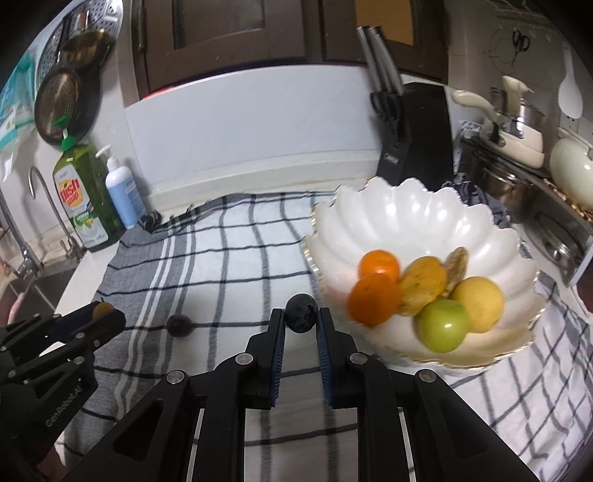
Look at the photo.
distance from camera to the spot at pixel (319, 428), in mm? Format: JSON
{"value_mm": 145}
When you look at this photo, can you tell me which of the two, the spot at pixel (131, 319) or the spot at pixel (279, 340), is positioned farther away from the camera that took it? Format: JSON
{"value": "spot at pixel (131, 319)"}
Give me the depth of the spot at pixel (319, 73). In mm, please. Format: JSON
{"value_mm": 328}
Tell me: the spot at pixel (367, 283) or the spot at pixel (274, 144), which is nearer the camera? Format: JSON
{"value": "spot at pixel (367, 283)"}
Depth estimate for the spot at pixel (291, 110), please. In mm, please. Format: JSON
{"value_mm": 373}
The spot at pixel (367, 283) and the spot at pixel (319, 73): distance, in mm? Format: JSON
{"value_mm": 388}
